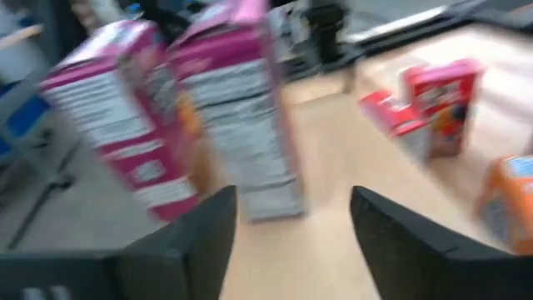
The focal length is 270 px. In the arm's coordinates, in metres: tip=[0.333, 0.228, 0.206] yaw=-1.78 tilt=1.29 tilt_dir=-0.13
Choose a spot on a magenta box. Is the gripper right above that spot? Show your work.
Magenta box: at (110, 87)
Going straight down, the gripper lands at: (320, 265)
Offset right in the picture ≈ -0.078 m
Offset up in the picture ≈ 0.049 m
Picture right, in the arm's axes = (cos(yaw), sin(yaw)) = (cos(-1.78), sin(-1.78)) = (-0.208, -0.978)
Picture up, in the arm's axes = (-sin(yaw), cos(yaw)) = (0.978, -0.208)
Move = offset right × picture right + offset up × picture up = -0.078 × (-0.208, -0.978) + 0.049 × (0.978, -0.208) = (0.064, 0.066) m
Target = tip + move = (0.333, 0.228) + (0.064, 0.066) = (0.397, 0.294) m
Length of the move = √(0.064² + 0.066²) = 0.092 m
Lined up (within 0.02 m)? 0.092 ≥ 0.02, so no
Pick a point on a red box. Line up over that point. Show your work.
Red box: at (398, 117)
Going straight down, the gripper lands at: (320, 265)
Offset right in the picture ≈ 0.096 m
Offset up in the picture ≈ 0.156 m
Picture right, in the arm's axes = (cos(yaw), sin(yaw)) = (cos(-1.78), sin(-1.78)) = (-0.208, -0.978)
Picture up, in the arm's axes = (-sin(yaw), cos(yaw)) = (0.978, -0.208)
Move = offset right × picture right + offset up × picture up = 0.096 × (-0.208, -0.978) + 0.156 × (0.978, -0.208) = (0.133, -0.126) m
Target = tip + move = (0.333, 0.228) + (0.133, -0.126) = (0.466, 0.102) m
Length of the move = √(0.133² + (-0.126)²) = 0.183 m
Already lined up (within 0.02 m)? 0.183 ≥ 0.02, so no
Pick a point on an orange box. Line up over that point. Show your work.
Orange box: at (504, 205)
Going straight down, the gripper lands at: (320, 265)
Offset right in the picture ≈ 0.137 m
Offset up in the picture ≈ 0.059 m
Picture right, in the arm's axes = (cos(yaw), sin(yaw)) = (cos(-1.78), sin(-1.78)) = (-0.208, -0.978)
Picture up, in the arm's axes = (-sin(yaw), cos(yaw)) = (0.978, -0.208)
Move = offset right × picture right + offset up × picture up = 0.137 × (-0.208, -0.978) + 0.059 × (0.978, -0.208) = (0.029, -0.146) m
Target = tip + move = (0.333, 0.228) + (0.029, -0.146) = (0.362, 0.082) m
Length of the move = √(0.029² + (-0.146)²) = 0.149 m
Already lined up (within 0.02 m)? 0.149 ≥ 0.02, so no
